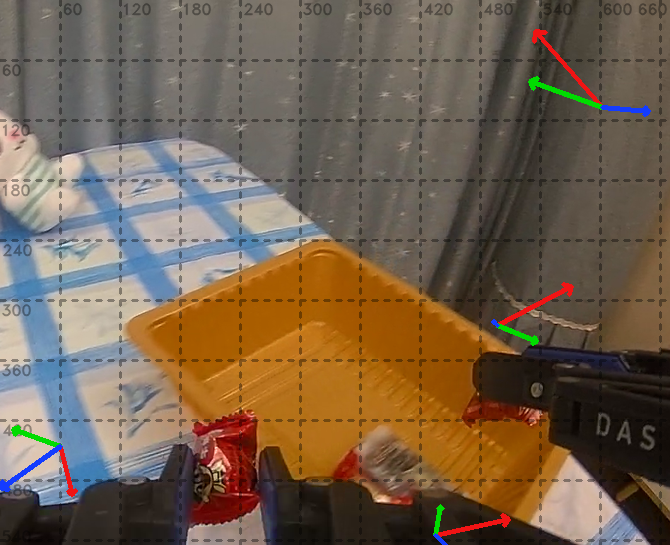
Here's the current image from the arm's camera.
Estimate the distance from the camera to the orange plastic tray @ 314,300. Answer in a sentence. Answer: The distance from the camera to the orange plastic tray @ 314,300 is 469 millimeters.
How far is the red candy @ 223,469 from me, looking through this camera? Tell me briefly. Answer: The scene depth at the red candy @ 223,469 is 136 millimeters.
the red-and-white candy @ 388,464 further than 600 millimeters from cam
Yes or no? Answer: No
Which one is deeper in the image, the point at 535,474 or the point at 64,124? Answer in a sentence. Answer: In this photo, of the point at 64,124 and the point at 535,474, the more distant one is the point at 64,124.
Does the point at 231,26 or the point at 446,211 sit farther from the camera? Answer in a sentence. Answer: For the point at 231,26 versus the point at 446,211, the deeper object is the point at 446,211.
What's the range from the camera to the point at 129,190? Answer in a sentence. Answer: The camera is separated from the point at 129,190 by 622 millimeters.
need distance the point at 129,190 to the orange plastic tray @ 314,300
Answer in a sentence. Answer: The point at 129,190 and the orange plastic tray @ 314,300 sit about 309 millimeters from each other.
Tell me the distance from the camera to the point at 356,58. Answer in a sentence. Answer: The range from the camera to the point at 356,58 is 1055 millimeters.
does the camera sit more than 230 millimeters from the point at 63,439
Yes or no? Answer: Yes
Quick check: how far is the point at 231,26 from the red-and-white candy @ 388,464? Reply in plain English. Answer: Straight-line distance, the point at 231,26 to the red-and-white candy @ 388,464: 756 millimeters.
